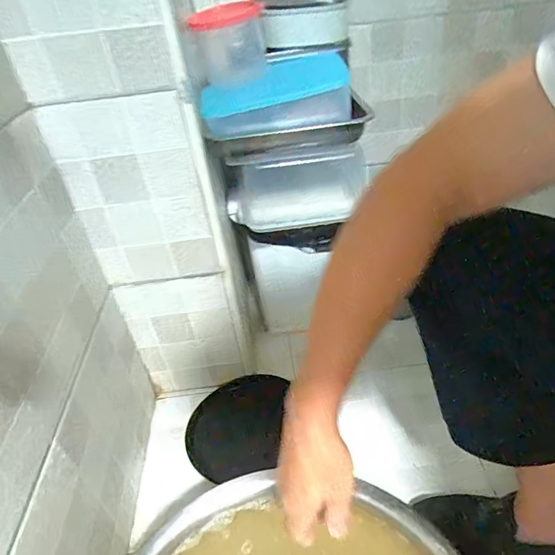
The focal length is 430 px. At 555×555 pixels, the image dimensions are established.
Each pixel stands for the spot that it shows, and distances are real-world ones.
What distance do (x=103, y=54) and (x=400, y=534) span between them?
0.736 meters

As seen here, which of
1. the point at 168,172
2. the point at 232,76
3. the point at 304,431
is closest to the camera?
the point at 304,431

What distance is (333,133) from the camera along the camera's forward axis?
2.167 ft

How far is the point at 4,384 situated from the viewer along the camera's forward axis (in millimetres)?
458

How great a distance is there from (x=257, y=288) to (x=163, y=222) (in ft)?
1.092

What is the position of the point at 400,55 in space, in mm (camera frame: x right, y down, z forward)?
(270, -486, 953)

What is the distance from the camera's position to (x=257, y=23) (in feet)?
2.190

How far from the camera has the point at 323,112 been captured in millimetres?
640

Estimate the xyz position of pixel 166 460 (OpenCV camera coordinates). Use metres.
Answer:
(-0.221, 0.365, 0.864)

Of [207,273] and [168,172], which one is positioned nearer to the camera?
[168,172]

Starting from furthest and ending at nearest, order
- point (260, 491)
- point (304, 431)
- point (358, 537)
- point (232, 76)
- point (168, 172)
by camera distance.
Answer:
point (232, 76), point (168, 172), point (260, 491), point (358, 537), point (304, 431)

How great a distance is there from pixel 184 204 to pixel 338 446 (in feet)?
1.479

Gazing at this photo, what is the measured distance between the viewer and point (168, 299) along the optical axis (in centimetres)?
79.0

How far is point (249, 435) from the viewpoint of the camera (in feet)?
2.525

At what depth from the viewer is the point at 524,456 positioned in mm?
493

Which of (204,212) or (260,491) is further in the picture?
(204,212)

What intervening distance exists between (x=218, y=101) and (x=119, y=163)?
0.727ft

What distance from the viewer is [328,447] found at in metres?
0.399

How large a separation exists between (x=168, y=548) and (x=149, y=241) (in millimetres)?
443

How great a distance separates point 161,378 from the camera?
2.936ft

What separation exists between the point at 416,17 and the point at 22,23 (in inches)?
29.38

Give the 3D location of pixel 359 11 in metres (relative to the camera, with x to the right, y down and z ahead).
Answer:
(0.151, -0.488, 0.803)

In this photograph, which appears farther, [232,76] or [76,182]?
[232,76]
